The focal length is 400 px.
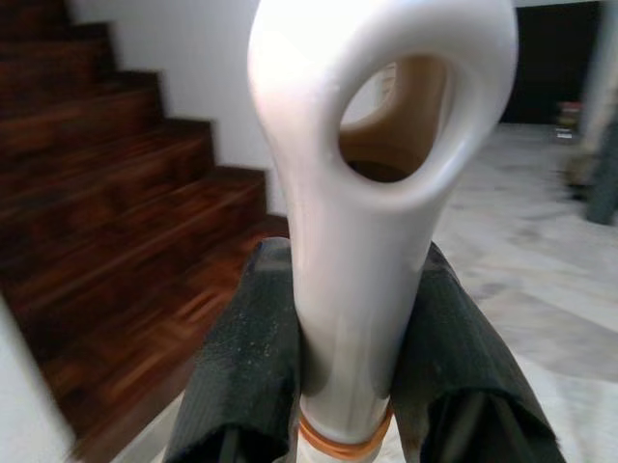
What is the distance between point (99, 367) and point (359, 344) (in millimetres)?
1022

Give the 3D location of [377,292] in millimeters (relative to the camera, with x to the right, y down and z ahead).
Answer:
(9, 9, 59)

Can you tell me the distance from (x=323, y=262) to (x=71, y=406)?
3.303 feet

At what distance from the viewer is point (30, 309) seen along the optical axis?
2.905ft

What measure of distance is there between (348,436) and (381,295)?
0.04 meters

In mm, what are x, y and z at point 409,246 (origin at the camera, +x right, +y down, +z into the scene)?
(14, 2, 57)

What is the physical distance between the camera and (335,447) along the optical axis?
0.281ft

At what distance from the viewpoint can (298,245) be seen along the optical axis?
0.06m

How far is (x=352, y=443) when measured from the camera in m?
0.09

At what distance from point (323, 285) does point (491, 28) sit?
0.04 m

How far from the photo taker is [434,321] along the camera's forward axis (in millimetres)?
69

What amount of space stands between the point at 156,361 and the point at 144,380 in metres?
0.05

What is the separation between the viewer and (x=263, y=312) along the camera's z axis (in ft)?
0.21

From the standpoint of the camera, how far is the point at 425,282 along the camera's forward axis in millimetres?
76

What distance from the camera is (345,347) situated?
65 mm

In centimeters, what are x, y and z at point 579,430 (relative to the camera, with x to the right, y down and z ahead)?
(60.2, 45.7, 89.5)

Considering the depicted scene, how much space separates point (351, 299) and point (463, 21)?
0.04 m

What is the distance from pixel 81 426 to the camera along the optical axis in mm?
804
